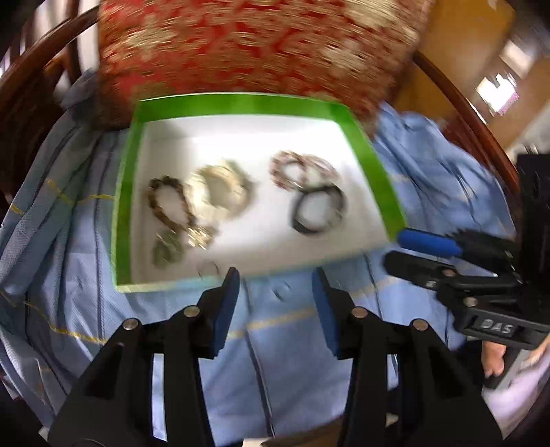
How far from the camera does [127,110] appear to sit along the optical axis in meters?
0.200

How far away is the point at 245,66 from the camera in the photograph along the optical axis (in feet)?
0.622

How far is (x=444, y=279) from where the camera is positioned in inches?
3.60

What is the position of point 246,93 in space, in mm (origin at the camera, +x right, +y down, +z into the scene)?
(-33, -148, 216)

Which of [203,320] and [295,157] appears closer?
[203,320]

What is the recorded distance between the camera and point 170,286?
122 millimetres

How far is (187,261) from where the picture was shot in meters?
0.195

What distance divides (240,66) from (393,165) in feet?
1.022

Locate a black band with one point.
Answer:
[318, 211]

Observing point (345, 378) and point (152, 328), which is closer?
point (152, 328)

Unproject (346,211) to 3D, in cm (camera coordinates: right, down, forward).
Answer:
(9.5, -1.0, 26.9)

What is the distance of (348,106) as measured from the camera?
261mm

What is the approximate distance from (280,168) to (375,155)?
0.123 meters

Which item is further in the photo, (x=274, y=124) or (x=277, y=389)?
(x=274, y=124)

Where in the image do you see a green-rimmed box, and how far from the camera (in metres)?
[138, 112], 0.171 metres

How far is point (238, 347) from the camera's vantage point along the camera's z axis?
17.2cm

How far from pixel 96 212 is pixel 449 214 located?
0.557m

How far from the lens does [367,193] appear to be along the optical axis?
254 millimetres

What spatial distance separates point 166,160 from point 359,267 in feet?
0.902
